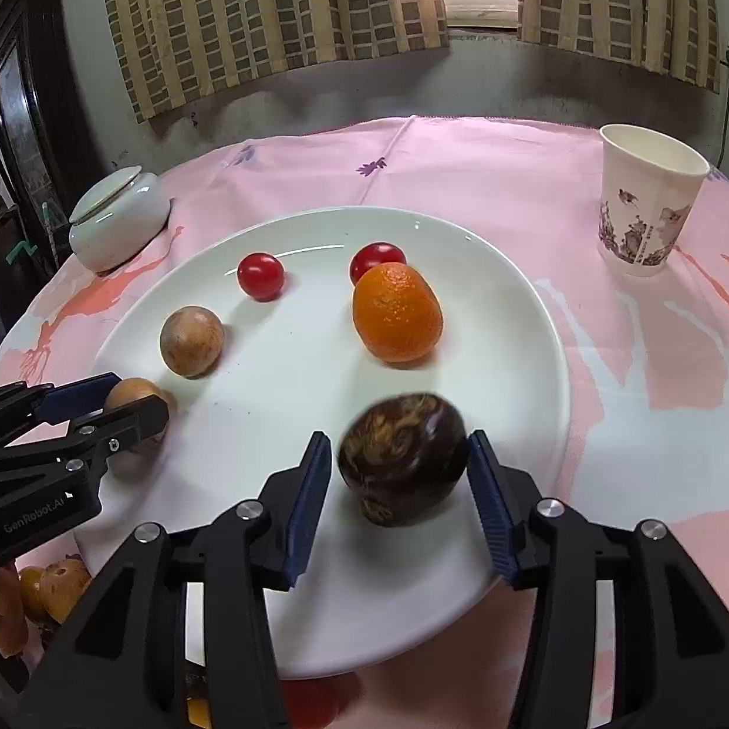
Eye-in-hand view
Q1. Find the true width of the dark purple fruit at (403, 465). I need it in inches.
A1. About 1.6 inches.

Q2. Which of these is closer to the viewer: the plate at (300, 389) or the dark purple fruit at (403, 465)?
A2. Going with the dark purple fruit.

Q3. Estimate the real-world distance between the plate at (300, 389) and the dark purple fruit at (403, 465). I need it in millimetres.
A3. They're about 89 millimetres apart.

